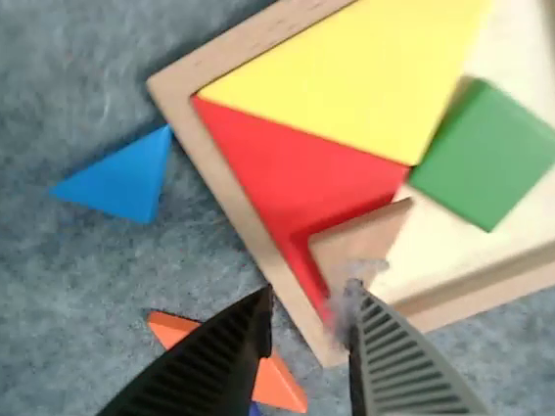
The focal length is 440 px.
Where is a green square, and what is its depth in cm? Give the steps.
Location: (487, 155)
Edge pixels: (440, 126), (529, 191)
Size in pixels = sqrt((529 - 440)^2 + (191 - 126)^2) = 110 px
True size: about 3.4 cm
Distance = focal length * true size / size in pixels = 440 * 3.4 / 110 = 13.6 cm
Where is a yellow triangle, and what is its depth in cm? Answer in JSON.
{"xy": [370, 67], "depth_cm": 12.1}
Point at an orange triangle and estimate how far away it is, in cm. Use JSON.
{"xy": [272, 383], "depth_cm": 17.8}
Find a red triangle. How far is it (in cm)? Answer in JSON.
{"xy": [293, 175], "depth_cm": 13.7}
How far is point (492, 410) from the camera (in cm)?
19.1
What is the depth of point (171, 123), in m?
0.13
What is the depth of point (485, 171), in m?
0.13
